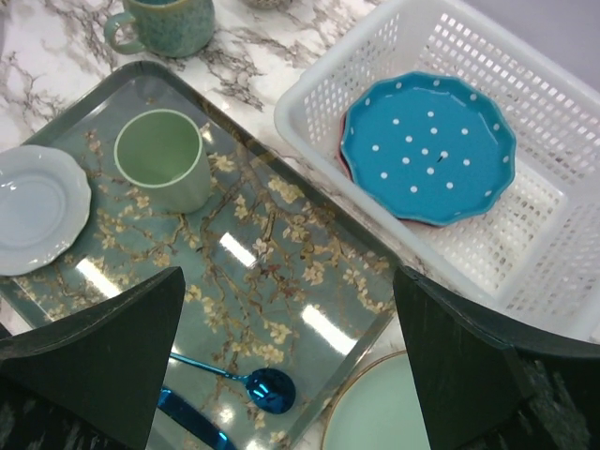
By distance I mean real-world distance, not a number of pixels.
* **the spot at pixel (311, 260) distance from the spot at pixel (54, 24):** 18.8 inches
* **depth at the spot at pixel (54, 24):** 19.6 inches
* **3D distance between the spot at pixel (181, 120) and the spot at pixel (567, 404):** 13.8 inches
* **the spot at pixel (456, 205) camera depth:** 15.9 inches
* **the spot at pixel (181, 120) z distance from camera:** 13.5 inches
